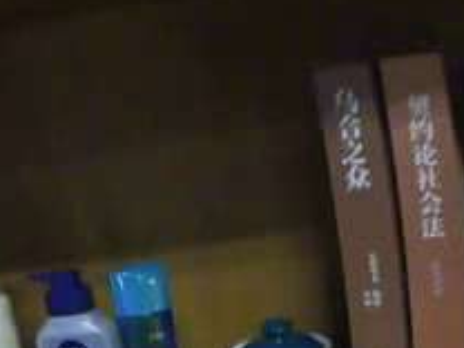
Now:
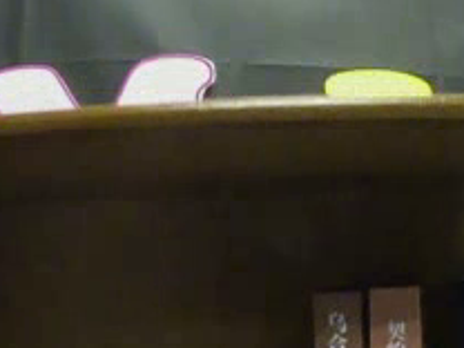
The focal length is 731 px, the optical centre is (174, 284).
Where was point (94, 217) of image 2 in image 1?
[60, 40]
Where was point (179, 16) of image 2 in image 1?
out of view
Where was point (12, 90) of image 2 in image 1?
out of view
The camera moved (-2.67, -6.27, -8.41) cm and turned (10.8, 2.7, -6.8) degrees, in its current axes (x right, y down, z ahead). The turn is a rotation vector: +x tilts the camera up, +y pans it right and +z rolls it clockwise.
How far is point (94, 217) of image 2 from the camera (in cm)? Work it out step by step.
Match in image 1: (60, 40)
Lens distortion: too large to triangulate
Estimated depth: about 70.7 cm
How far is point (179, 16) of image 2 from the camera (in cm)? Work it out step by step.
Match in image 1: out of view, so can't triangulate
Estimated depth: about 106.4 cm
